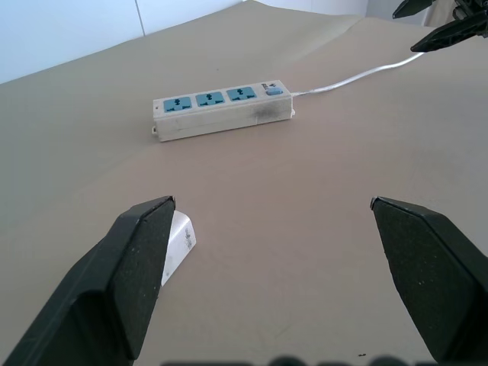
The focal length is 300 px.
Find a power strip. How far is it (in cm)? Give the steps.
Location: (214, 110)
Edge pixels: (155, 121), (292, 99)
Size in the image = √((292 − 155)² + (121 − 99)²) = 139 px
Actual size ≈ 16.9 cm
Depth = focal length × actual size ÷ size in the image = 300 × 16.9 ÷ 139 = 36.5 cm
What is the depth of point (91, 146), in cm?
37.2
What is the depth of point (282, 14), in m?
0.748
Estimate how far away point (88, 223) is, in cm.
28.0
